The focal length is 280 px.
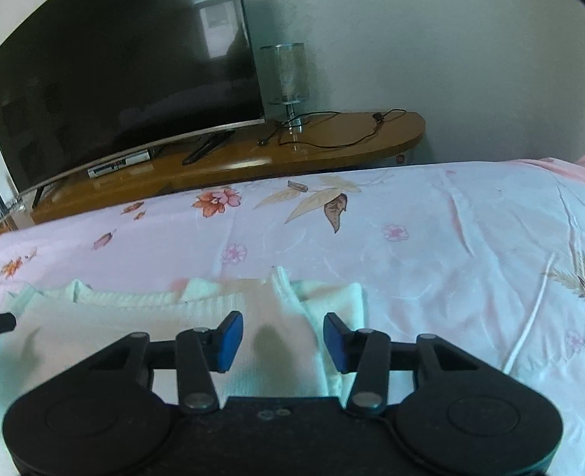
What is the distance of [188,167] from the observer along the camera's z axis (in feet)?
2.298

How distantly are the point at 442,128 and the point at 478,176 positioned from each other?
29.06 inches

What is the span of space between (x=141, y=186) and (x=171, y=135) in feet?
0.593

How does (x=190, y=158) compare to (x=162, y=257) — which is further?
(x=190, y=158)

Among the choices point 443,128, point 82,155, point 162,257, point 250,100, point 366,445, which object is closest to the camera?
point 366,445

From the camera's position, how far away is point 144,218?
34.8 centimetres

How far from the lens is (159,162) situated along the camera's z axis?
0.793 metres

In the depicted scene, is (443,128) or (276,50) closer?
(276,50)

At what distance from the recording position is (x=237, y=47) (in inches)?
24.10

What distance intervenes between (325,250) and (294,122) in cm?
71.3

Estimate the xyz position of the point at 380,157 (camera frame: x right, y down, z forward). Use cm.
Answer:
(21.5, -19.7, 65.3)

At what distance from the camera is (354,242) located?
0.845 feet

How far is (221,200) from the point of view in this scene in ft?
1.146

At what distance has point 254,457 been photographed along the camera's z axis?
40 mm

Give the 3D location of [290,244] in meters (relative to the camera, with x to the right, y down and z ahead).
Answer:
(-0.002, 0.006, 0.266)

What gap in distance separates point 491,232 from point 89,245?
490 mm

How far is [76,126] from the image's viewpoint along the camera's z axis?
71.3 centimetres

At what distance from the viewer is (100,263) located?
0.284 metres

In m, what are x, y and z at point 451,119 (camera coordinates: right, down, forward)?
(0.599, -0.452, 0.888)

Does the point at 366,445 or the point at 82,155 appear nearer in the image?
the point at 366,445

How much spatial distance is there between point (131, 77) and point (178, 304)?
77.5 cm

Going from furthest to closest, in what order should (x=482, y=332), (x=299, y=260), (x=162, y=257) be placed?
(x=162, y=257) → (x=299, y=260) → (x=482, y=332)

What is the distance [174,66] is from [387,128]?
0.626m
